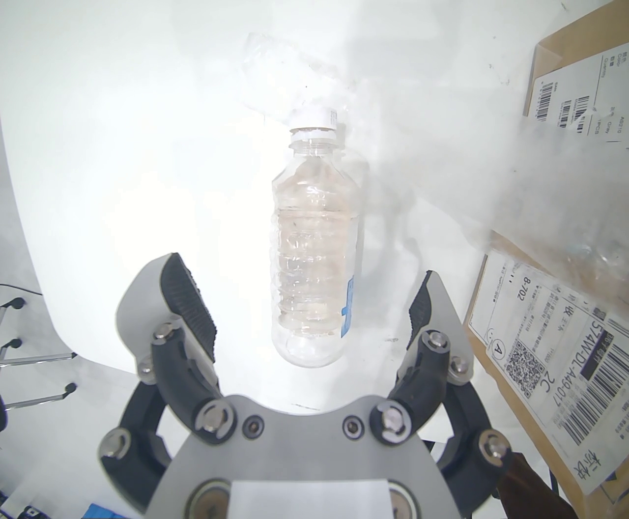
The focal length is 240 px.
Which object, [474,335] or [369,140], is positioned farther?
[474,335]

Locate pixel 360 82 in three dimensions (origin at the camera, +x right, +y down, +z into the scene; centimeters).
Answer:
(3.8, -12.6, 16.1)

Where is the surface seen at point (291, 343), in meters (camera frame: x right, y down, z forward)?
(-0.012, 0.062, 0.177)

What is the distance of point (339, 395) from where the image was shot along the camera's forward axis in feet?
0.897

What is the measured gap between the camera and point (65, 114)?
192 mm

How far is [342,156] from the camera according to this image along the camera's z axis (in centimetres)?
18.0

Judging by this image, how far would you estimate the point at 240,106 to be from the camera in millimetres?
176

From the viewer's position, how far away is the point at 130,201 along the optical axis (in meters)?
0.218

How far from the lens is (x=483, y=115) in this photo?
0.158 meters

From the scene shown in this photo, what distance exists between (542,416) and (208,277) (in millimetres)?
274

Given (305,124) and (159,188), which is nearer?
(305,124)

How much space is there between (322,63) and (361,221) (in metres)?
0.118

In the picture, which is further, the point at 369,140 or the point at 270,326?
the point at 270,326

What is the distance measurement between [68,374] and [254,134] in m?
1.977

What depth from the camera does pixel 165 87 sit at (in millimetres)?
176

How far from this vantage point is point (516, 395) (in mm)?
143

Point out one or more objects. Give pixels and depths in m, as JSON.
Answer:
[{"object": "desk", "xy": [98, 147], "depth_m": 0.201}, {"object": "bottle", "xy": [315, 255], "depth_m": 0.151}]

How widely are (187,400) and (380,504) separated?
54 millimetres
